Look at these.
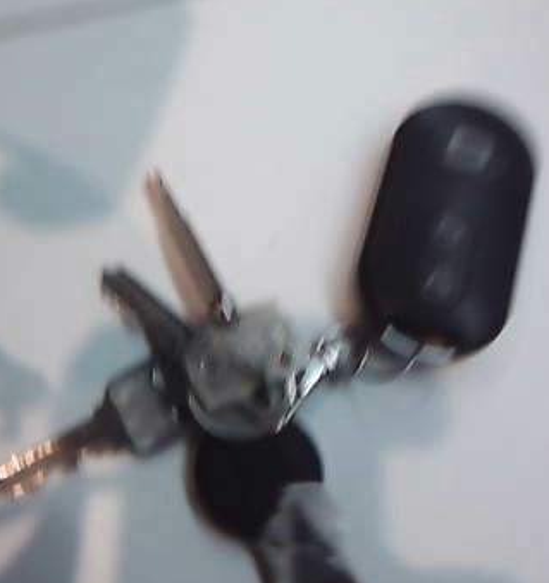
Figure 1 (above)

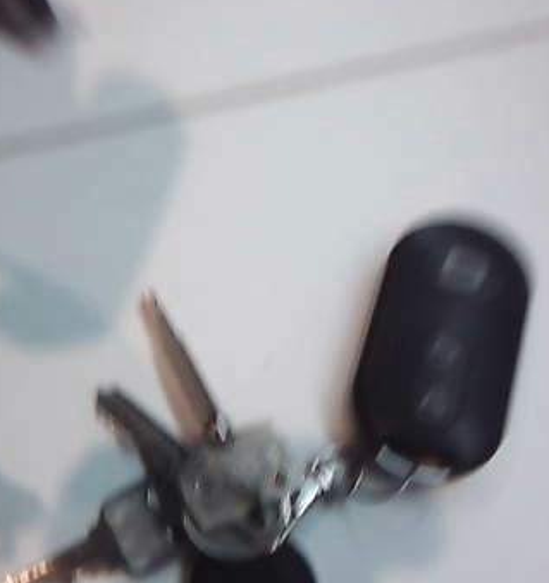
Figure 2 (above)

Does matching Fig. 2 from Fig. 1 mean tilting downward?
no
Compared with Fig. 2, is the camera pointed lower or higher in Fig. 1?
lower
